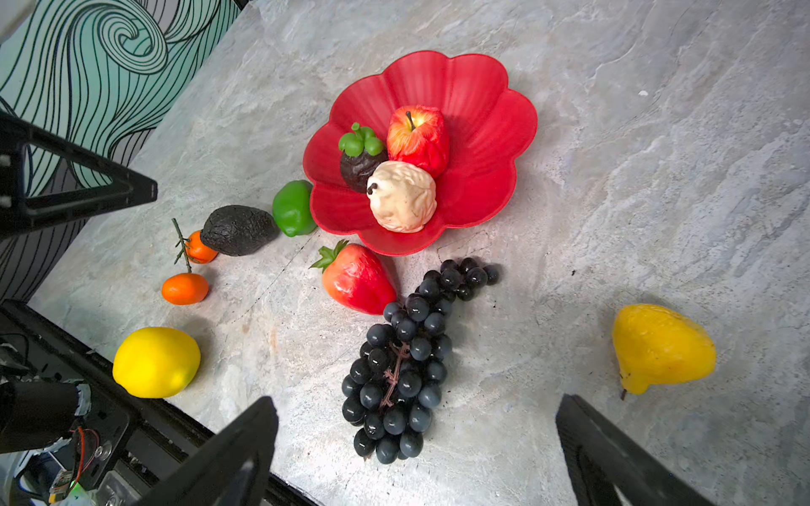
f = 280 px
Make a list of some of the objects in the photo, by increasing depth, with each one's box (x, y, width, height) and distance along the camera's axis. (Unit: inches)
yellow lemon: [613, 304, 103, 91]; 7.2 in
black grape bunch: [342, 258, 157, 206]; 9.2 in
red strawberry: [311, 240, 86, 75]; 10.4 in
red apple: [387, 105, 62, 74]; 11.0 in
yellow lemon: [113, 327, 88, 71]; 11.1 in
dark avocado: [340, 149, 48, 44]; 12.1 in
red flower-shaped bowl: [303, 51, 234, 205]; 12.6 in
dark avocado: [200, 205, 79, 51]; 12.8 in
small orange fruit: [162, 272, 47, 33]; 13.1 in
small orange fruit: [185, 231, 33, 33]; 14.2 in

